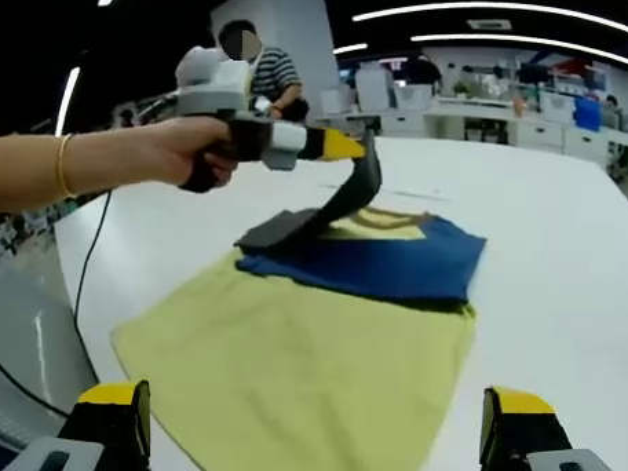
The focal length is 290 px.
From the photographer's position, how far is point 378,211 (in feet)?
1.545

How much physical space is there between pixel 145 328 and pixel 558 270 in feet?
1.648

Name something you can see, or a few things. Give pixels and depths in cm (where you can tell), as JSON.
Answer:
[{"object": "blue-and-yellow garment", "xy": [309, 353], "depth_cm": 24.2}, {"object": "big white table", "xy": [584, 256]}]

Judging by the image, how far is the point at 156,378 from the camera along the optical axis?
9.26 inches

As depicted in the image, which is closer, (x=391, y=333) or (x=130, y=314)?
(x=391, y=333)

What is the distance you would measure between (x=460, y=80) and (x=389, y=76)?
299.9cm

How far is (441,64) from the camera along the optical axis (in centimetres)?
443.8

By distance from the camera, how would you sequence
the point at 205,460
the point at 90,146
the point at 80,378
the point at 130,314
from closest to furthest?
the point at 205,460 → the point at 90,146 → the point at 80,378 → the point at 130,314

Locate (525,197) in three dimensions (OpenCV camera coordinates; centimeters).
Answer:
(38.6, -7.5, 43.3)

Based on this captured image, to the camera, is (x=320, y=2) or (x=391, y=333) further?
(x=320, y=2)

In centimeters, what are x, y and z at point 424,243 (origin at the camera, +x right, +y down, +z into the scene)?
(14.3, 0.9, 36.0)

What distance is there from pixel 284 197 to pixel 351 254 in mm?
286

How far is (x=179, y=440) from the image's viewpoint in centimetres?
17.4

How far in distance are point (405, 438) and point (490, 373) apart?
3.39 inches

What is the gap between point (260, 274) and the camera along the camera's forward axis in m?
0.367

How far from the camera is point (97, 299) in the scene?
15.28 inches

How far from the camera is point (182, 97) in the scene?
8.83 inches

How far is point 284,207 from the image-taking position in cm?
55.8
